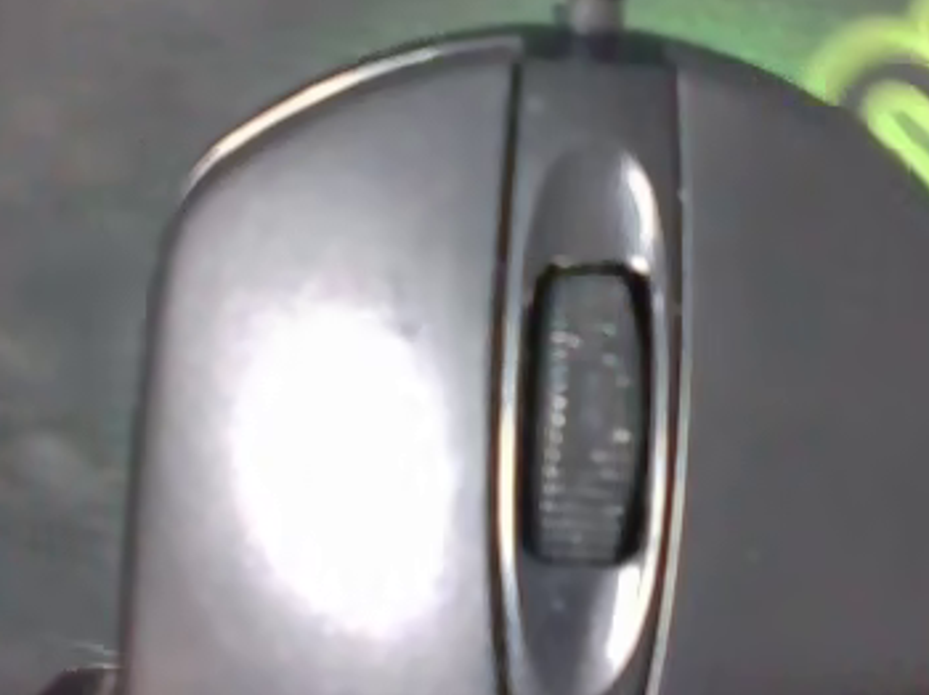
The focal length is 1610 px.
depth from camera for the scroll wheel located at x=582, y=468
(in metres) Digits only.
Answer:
0.100
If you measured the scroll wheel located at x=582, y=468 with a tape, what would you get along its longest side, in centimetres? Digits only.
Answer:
1.8
